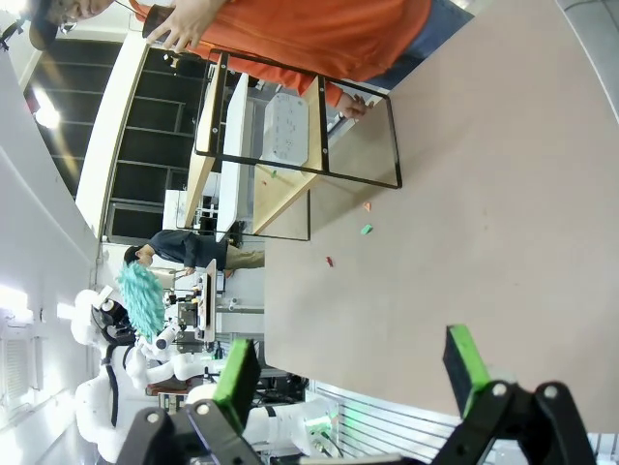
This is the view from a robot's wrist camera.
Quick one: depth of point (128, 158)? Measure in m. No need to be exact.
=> approx. 4.94 meters
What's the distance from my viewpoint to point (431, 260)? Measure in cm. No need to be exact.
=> approx. 53 centimeters
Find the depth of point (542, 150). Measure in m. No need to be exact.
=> approx. 0.35 meters
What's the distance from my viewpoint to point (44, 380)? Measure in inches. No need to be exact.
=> approx. 101 inches
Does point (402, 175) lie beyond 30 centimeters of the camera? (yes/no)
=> yes
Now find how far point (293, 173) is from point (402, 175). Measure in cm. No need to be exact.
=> approx. 21 centimeters
